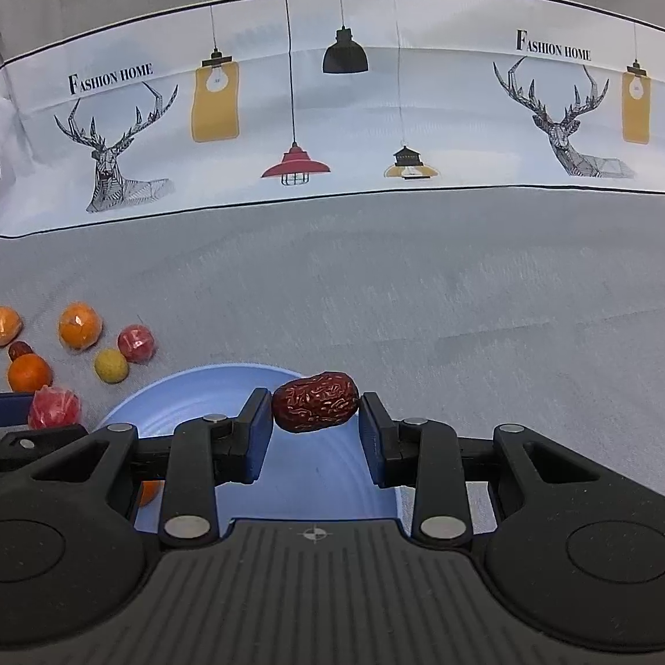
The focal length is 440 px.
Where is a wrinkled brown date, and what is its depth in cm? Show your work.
Position in the image: (321, 401)
Opposite edges: (308, 377), (322, 428)
Size in pixels = sqrt((322 - 308)^2 + (428 - 377)^2) = 53 px
Real size ≈ 1.8 cm
Distance from the camera = focal length * real size / size in pixels = 440 * 1.8 / 53 = 14.9 cm
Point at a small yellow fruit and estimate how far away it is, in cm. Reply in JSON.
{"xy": [111, 367], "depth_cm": 29.8}
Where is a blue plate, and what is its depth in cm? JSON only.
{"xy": [315, 477], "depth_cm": 23.9}
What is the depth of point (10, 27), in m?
0.422
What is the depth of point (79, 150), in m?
0.537
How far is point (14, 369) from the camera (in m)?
0.284
